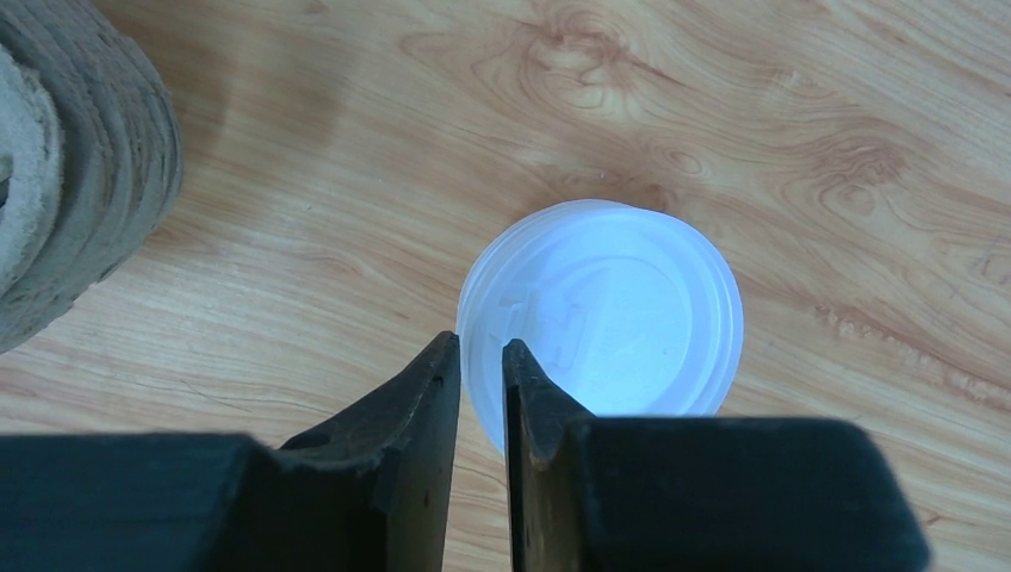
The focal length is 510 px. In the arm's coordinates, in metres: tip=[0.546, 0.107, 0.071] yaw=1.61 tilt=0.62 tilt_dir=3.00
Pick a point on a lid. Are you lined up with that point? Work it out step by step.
Lid: at (601, 283)
Going straight down, the gripper lands at: (477, 334)
Offset right in the image ~ 0.036 m
Offset up in the image ~ 0.017 m
Image right, in the arm's axes = (cos(yaw), sin(yaw)) = (cos(1.61), sin(1.61)) = (-0.039, 0.999)
Image up, in the arm's axes = (-sin(yaw), cos(yaw)) = (-0.999, -0.039)
Move = offset right * image right + offset up * image up = 0.036 * (-0.039, 0.999) + 0.017 * (-0.999, -0.039) = (-0.018, 0.035) m
New position = tip + move = (0.546, 0.107) + (-0.018, 0.035) = (0.528, 0.142) m
Length of the move = sqrt((-0.018)**2 + 0.035**2) = 0.039 m
Lined up (within 0.02 m)? 0.039 >= 0.02, so no
